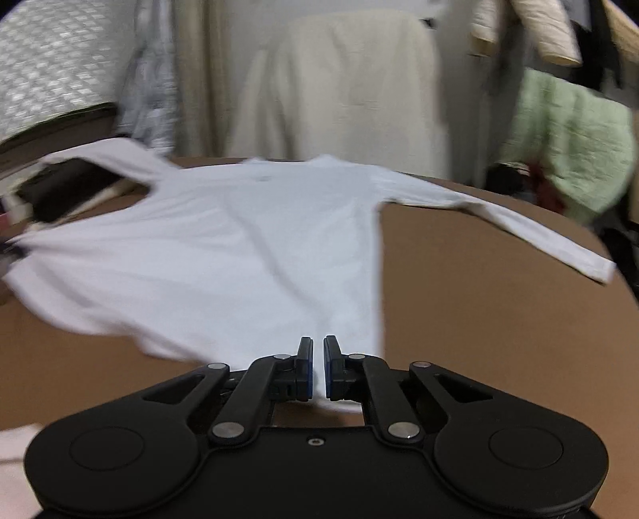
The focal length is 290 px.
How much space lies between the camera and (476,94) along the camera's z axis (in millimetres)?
821

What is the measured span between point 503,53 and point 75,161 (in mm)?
1184

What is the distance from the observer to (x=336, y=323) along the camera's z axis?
9.16 inches

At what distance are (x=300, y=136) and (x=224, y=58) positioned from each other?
984 millimetres

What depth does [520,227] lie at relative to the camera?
1.195 feet

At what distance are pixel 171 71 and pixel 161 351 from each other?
157.0 cm

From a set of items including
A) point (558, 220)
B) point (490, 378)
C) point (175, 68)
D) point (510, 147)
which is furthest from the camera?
point (175, 68)

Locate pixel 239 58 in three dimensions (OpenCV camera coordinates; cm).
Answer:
(-41.9, -120.0, 132.1)

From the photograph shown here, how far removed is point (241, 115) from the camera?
1056 mm

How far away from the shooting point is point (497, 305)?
0.805 ft

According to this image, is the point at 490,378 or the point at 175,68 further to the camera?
the point at 175,68

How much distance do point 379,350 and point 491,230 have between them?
29.4 centimetres

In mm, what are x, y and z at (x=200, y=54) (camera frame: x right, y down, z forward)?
(-622, -1187, 1223)

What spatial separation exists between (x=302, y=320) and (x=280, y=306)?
0.088 ft

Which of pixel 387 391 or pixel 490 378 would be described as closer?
pixel 387 391

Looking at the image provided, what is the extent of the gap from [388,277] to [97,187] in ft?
2.17

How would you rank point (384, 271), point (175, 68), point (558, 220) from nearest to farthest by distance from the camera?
point (384, 271), point (558, 220), point (175, 68)

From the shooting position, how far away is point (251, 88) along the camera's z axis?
100.2 cm

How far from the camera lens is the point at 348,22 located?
0.75m

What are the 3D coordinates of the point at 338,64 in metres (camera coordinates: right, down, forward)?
(0.074, -0.686, 0.809)

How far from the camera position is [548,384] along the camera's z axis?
0.543 ft

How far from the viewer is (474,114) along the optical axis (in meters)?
0.85

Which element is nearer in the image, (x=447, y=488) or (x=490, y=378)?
(x=447, y=488)
